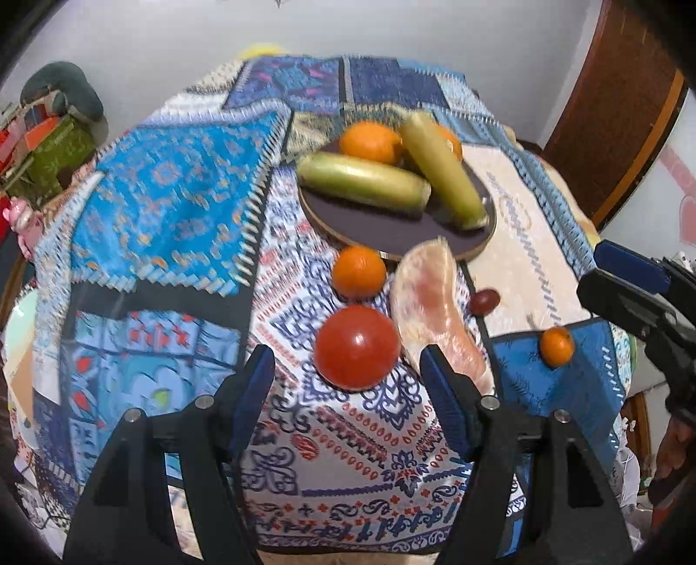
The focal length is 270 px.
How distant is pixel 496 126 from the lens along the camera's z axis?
16.35 inches

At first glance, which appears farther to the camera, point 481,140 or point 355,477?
point 481,140

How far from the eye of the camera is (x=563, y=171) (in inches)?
55.52

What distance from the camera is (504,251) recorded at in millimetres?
230

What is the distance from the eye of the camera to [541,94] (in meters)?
1.186

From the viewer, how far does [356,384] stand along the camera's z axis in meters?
0.136

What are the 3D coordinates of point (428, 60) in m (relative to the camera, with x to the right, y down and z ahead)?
(0.421, -1.166, 1.010)

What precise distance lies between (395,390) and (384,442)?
0.033 m

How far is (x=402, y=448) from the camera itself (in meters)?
0.128

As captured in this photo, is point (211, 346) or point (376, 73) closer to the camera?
point (211, 346)

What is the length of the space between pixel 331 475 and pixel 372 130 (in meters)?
0.273

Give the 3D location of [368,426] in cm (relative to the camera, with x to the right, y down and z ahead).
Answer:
(1.1, 8.3, 13.6)

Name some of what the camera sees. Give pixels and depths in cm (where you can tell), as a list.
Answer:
- wooden door (609, 108)
- pink pomelo wedge (440, 313): 15.7 cm
- cloth-covered table (165, 204): 20.2 cm
- small tangerine (556, 345): 15.8 cm
- dark round plate (383, 226): 22.4 cm
- red tomato (357, 345): 13.3 cm

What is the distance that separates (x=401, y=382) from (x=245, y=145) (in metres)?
0.296

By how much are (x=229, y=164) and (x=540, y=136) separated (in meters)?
2.411

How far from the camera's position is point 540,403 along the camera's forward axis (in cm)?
14.7

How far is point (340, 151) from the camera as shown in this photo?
25.7cm

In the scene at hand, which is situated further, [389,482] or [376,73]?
[376,73]
